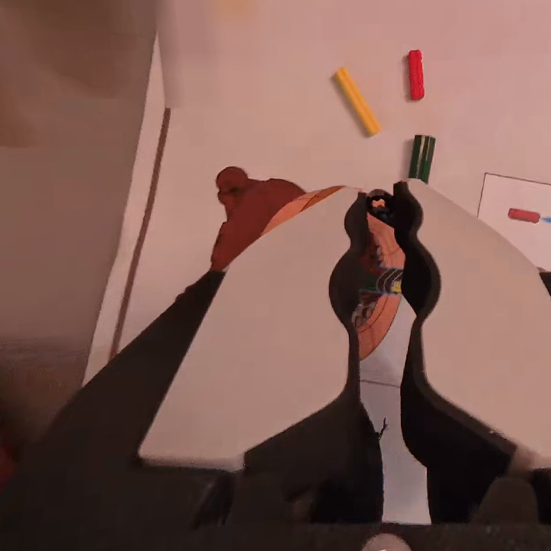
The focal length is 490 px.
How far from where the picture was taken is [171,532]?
0.206ft

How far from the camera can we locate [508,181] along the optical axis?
0.480 feet

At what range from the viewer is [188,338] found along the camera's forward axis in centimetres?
8.7

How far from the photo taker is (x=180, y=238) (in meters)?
0.172

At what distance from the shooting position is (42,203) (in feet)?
0.597

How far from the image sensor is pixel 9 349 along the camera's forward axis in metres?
0.189

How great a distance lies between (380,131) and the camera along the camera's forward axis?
154mm
